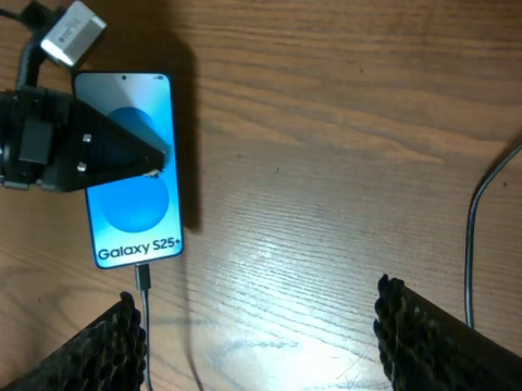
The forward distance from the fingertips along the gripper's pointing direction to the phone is 19 cm.
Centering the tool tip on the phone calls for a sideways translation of 9 cm left.
